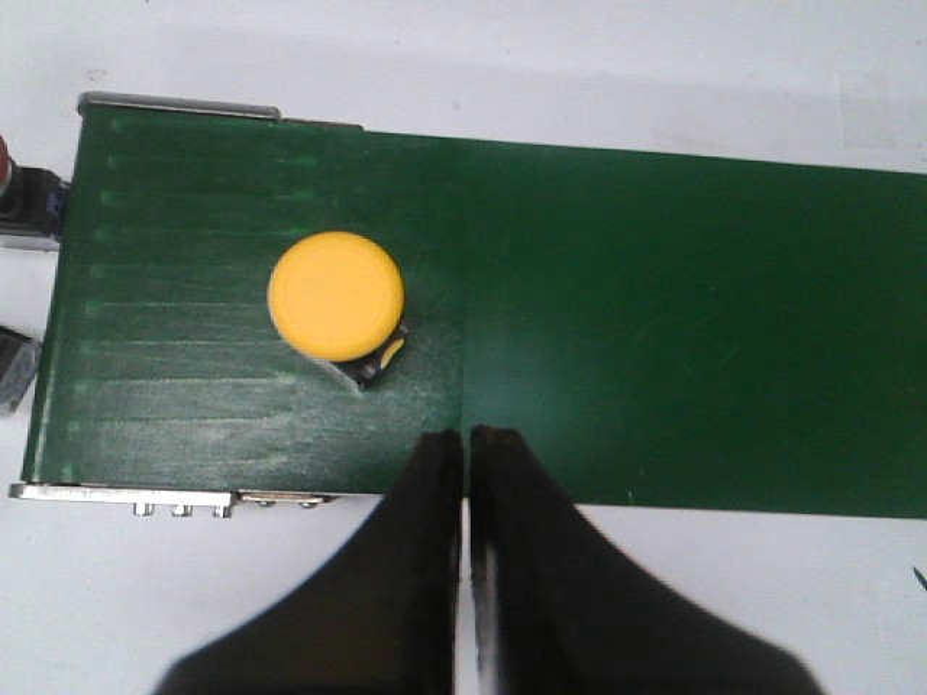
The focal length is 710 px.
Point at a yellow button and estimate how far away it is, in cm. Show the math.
Position in the image: (336, 296)
Opposite edges: (268, 296), (403, 296)
Apparent size = 403 - 268 = 135 px
Actual size ≈ 3.8 cm
Depth = focal length * actual size / apparent size = 710 * 3.8 / 135 = 20.0 cm
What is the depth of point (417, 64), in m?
0.377
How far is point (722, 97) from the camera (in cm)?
39.1
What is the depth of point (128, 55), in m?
0.362
